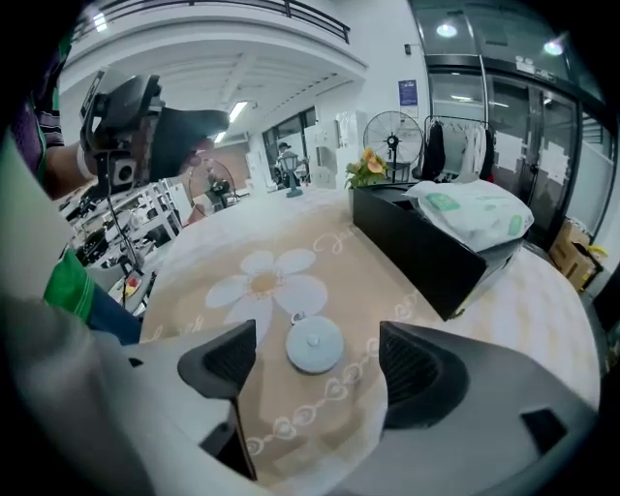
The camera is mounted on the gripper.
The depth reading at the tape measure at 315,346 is 4.6 in.
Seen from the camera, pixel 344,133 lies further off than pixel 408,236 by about 84.9 in.
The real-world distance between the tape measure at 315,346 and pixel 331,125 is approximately 134.4 in.
